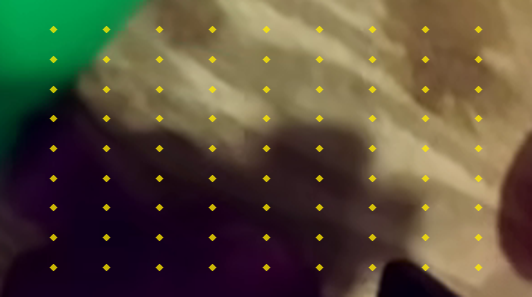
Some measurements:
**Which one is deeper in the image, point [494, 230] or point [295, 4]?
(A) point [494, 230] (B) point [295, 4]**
(A) point [494, 230]

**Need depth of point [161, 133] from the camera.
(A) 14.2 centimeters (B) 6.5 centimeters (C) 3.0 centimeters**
(A) 14.2 centimeters

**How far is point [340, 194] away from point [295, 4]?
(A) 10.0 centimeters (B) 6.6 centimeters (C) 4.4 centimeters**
(C) 4.4 centimeters

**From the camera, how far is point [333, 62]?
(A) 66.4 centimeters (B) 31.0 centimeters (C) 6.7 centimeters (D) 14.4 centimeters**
(D) 14.4 centimeters

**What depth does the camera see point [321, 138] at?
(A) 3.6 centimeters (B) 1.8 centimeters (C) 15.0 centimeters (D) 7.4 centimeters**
(C) 15.0 centimeters

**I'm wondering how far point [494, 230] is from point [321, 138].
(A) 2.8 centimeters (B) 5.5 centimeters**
(B) 5.5 centimeters

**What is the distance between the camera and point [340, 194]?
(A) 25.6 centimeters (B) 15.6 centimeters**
(B) 15.6 centimeters

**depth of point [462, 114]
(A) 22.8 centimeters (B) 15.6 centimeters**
(B) 15.6 centimeters

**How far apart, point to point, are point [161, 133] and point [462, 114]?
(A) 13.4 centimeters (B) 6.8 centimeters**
(B) 6.8 centimeters

